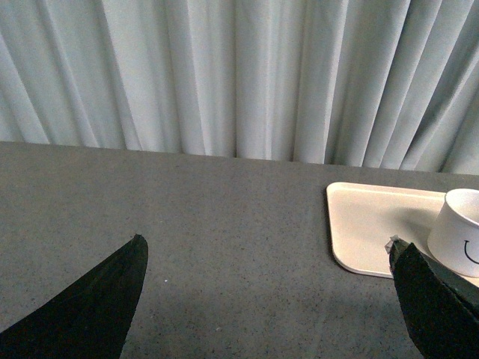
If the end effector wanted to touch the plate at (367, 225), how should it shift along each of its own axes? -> 19.7 cm to the right; 22.7 cm down; 30.2 cm forward
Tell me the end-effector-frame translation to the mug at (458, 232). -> 25.3 cm to the right; 15.8 cm down; 19.8 cm forward
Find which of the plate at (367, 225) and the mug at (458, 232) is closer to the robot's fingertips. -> mug
